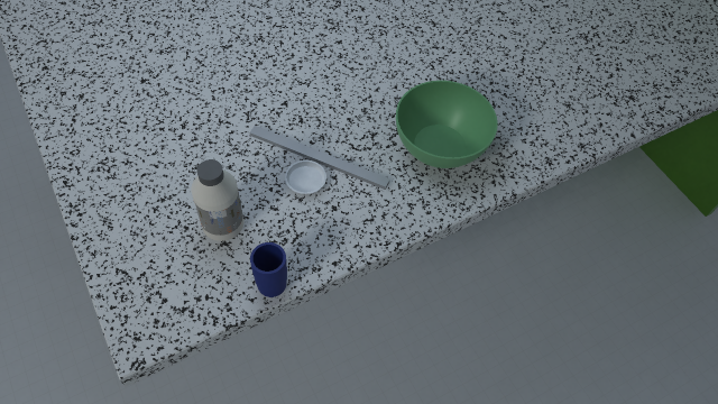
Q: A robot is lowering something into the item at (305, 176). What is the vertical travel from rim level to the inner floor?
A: 0.7 cm.
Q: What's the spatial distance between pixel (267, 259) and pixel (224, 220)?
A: 7.4 cm.
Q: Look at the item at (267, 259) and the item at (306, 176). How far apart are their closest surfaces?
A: 11.7 cm.
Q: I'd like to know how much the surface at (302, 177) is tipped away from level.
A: 0°.
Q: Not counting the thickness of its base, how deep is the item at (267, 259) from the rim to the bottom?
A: 6.7 cm.
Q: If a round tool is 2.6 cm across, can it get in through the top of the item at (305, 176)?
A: Yes.
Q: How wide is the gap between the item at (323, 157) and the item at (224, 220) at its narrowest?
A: 11.8 cm.
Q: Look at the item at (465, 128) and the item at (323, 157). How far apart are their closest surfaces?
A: 4.6 cm.
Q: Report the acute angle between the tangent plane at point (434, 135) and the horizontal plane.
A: 0°.
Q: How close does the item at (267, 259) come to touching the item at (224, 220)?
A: 6.5 cm.
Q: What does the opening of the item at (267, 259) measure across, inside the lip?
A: 3.6 cm.
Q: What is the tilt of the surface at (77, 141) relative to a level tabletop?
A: 0°.
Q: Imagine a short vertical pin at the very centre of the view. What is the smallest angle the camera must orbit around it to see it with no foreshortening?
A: 57°.
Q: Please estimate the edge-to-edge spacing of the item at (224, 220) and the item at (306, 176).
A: 7.3 cm.
